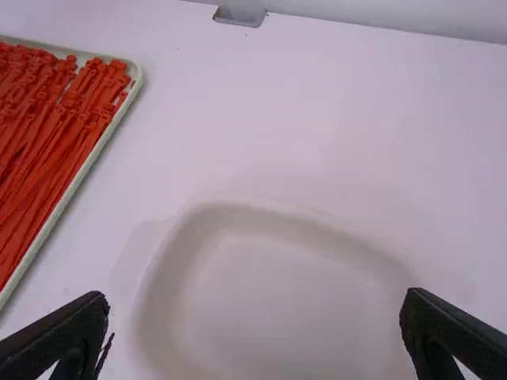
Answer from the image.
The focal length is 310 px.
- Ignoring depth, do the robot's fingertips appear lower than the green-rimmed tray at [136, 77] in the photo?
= yes
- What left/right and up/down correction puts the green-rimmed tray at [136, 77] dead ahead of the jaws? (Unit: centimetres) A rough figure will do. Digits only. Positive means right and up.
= (-14, 4)
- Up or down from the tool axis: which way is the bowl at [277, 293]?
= down
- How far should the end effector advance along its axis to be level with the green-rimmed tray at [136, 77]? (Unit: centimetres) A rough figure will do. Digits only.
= 30
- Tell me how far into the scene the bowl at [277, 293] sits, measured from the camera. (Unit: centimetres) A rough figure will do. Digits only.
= 24
